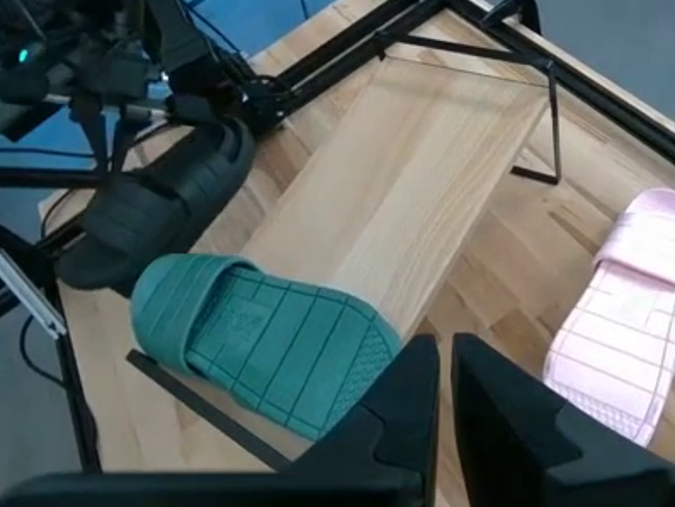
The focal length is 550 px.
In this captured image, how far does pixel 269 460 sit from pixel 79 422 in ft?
1.367

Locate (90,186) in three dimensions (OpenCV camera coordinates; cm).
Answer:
(-33.3, -9.1, 79.3)

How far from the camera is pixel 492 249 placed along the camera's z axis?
0.611 metres

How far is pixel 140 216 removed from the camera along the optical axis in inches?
21.64

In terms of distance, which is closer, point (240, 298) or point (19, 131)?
point (240, 298)

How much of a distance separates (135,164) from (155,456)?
495mm

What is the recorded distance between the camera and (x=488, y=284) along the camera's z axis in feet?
1.937

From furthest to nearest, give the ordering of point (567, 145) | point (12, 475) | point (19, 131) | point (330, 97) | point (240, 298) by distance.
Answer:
point (12, 475) > point (19, 131) > point (330, 97) > point (567, 145) > point (240, 298)

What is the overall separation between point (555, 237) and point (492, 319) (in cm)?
11.8

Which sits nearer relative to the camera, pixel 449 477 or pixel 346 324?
pixel 346 324

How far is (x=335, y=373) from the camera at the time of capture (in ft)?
1.235

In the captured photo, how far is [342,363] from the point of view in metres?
0.378

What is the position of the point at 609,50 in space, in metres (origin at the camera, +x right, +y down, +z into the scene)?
(0.932, -0.697, 1.809)

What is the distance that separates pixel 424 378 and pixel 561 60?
0.724 metres

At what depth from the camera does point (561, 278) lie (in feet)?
1.845

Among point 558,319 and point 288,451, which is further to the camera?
point 558,319

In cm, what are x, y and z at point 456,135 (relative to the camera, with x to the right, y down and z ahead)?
(11.4, -11.2, 51.7)

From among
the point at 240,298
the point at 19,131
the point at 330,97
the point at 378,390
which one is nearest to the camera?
the point at 378,390

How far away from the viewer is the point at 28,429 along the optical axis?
74.58 inches

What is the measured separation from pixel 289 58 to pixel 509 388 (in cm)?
91.5

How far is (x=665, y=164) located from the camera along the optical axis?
1.905 ft

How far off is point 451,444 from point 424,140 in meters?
0.294

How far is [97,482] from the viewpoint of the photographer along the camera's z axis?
0.121 feet
